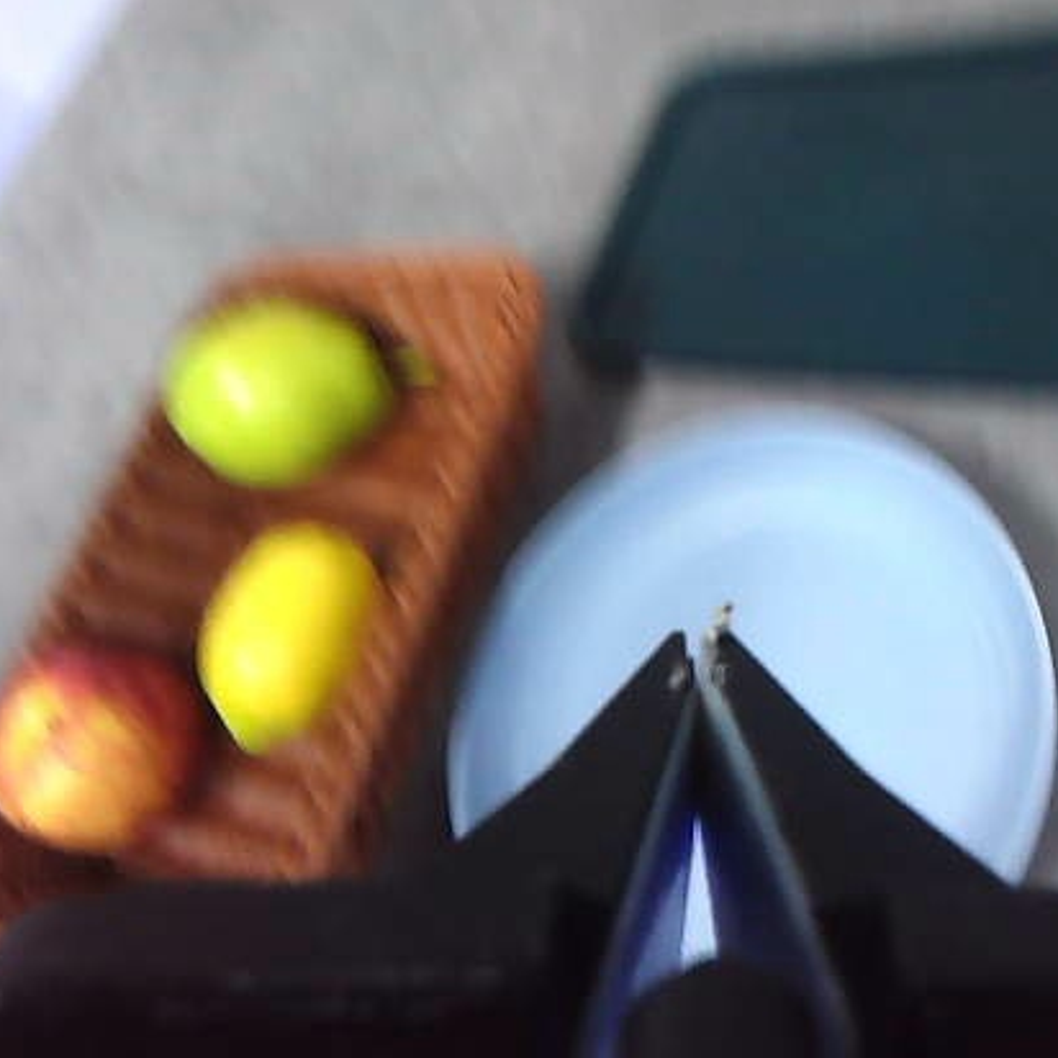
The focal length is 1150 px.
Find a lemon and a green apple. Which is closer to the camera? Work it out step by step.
Lemon: pixel (288, 609), depth ≈ 40.9 cm
Green apple: pixel (278, 383), depth ≈ 45.2 cm
Depths: 40.9 < 45.2
Closer to the camera: lemon
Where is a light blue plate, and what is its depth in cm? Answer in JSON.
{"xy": [871, 576], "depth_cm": 37.6}
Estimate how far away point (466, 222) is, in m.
0.551
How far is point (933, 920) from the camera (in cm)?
5.6
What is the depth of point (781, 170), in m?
0.461
